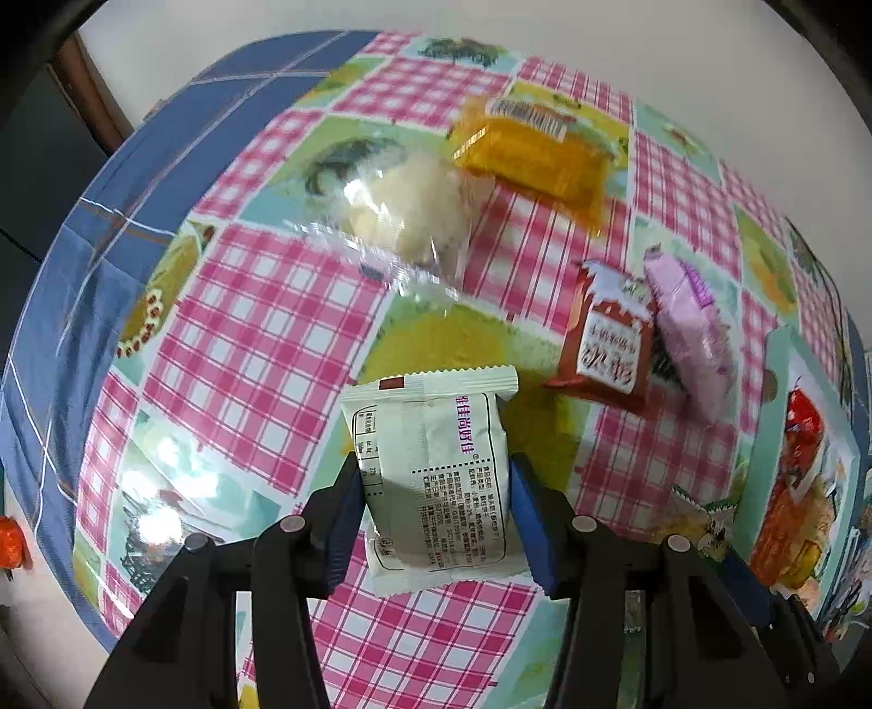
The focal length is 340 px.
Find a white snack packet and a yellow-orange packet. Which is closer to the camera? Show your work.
White snack packet: at (428, 437), depth ≈ 10.8 cm
Yellow-orange packet: at (525, 144), depth ≈ 14.7 cm
Compare the depths: 10.8 < 14.7
Closer to the camera: white snack packet
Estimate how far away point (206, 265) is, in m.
0.164
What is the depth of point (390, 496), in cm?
10.6
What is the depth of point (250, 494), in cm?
13.8
